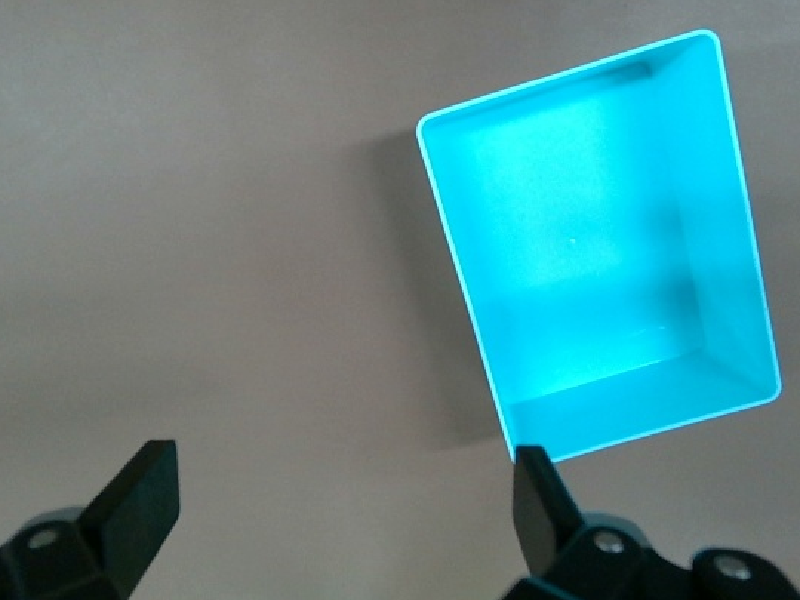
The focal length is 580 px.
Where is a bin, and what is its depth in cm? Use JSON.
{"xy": [578, 231], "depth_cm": 56.2}
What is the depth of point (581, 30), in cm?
52.6
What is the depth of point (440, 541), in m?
0.632
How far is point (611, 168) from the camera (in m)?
0.550
